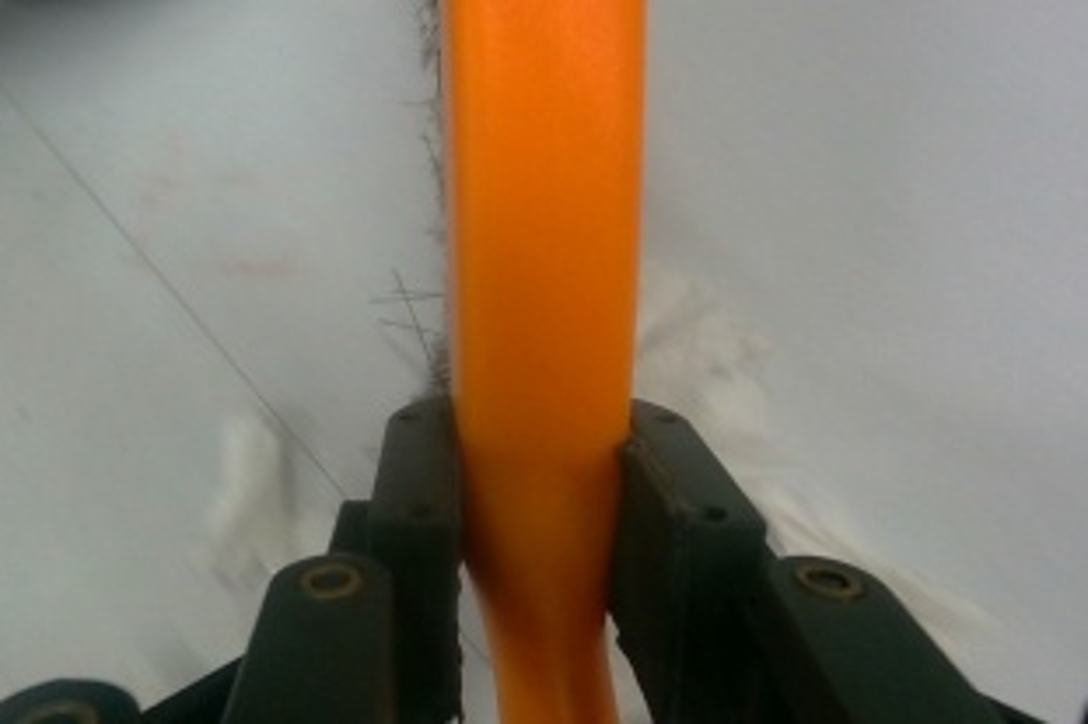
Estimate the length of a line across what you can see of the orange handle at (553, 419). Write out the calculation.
Actual span ~ 2.1 cm
Edge pixels: (456, 419), (627, 419)
Span in pixels = 627 - 456 = 171 px
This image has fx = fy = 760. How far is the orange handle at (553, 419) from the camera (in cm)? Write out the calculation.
Depth = focal length * actual span / span in pixels = 760 * 2.1 / 171 = 9.3 cm
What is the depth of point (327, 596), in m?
0.069
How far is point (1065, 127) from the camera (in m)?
0.136
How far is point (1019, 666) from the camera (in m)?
0.125
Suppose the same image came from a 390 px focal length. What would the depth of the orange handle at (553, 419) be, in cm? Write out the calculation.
Depth = focal length * actual span / span in pixels = 390 * 2.1 / 171 = 4.8 cm
